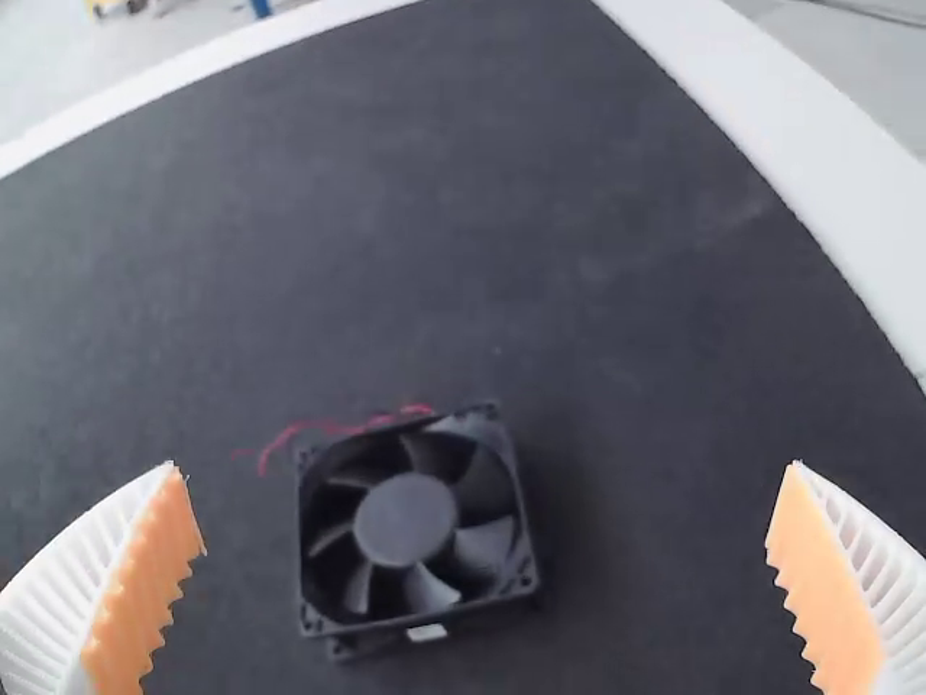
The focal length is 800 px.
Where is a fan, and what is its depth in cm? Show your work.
Position in the image: (415, 532)
Opposite edges: (302, 550), (521, 509)
Apparent size = √((521 - 302)² + (550 - 509)²) = 223 px
Physical size ≈ 8.9 cm
Distance = focal length × physical size / apparent size = 800 × 8.9 / 223 = 31.9 cm
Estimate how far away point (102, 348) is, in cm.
49.1
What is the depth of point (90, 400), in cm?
45.9
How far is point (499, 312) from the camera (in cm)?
42.3
